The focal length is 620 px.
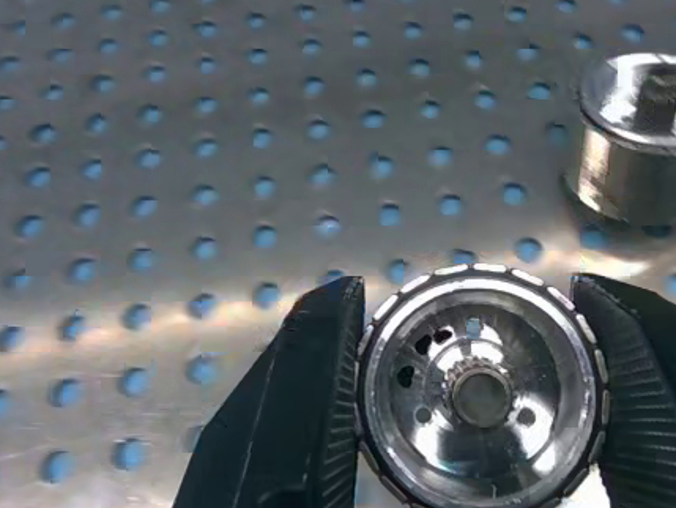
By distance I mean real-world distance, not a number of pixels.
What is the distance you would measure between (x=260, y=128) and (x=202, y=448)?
0.144m

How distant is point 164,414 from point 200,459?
10.0cm

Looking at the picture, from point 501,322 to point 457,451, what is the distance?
0.062 feet

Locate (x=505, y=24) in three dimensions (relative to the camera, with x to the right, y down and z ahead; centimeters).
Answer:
(5.8, -8.0, 20.7)

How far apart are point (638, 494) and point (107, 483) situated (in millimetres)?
125

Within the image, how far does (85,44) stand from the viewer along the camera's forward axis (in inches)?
9.23

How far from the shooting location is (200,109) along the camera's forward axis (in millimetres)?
208

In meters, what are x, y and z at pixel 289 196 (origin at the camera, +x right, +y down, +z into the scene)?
(-0.014, -0.017, 0.185)

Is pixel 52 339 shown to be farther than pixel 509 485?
Yes

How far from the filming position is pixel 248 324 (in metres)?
0.170

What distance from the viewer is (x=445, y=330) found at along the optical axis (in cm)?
9.1

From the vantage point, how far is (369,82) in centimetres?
20.2

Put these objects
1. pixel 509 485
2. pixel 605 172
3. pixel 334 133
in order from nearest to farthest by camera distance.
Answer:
1. pixel 509 485
2. pixel 605 172
3. pixel 334 133

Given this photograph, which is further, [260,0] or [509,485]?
[260,0]

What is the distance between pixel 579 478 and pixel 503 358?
1.8 cm

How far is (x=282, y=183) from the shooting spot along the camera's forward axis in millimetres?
188

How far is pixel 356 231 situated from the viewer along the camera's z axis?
17.7cm

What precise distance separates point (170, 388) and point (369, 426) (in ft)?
0.300

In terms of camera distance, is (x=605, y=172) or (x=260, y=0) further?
(x=260, y=0)

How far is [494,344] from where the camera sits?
8.8 centimetres

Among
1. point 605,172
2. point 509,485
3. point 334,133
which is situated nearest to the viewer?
point 509,485

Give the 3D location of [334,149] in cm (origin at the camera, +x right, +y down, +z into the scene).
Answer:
(-0.1, -3.2, 19.1)

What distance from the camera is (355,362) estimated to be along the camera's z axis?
8.8 cm
